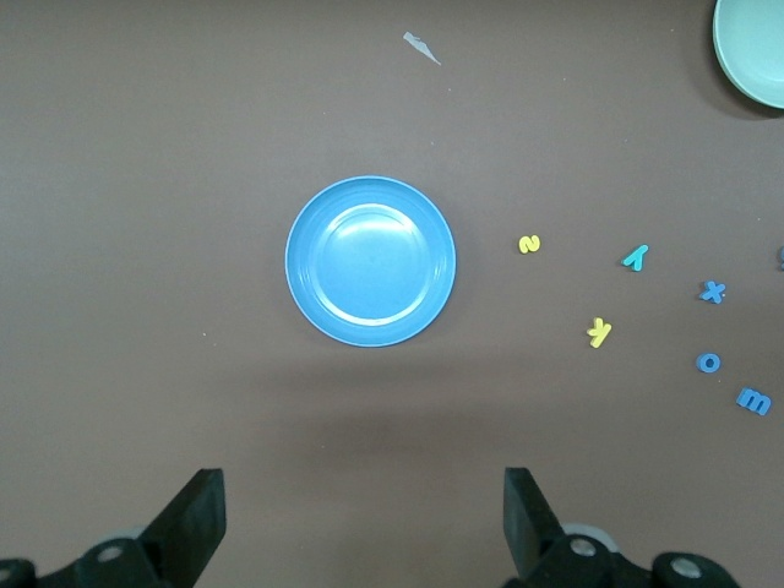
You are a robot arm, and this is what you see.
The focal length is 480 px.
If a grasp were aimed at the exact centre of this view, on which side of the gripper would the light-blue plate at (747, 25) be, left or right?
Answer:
Right
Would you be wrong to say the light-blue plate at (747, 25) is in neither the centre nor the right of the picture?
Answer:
Yes
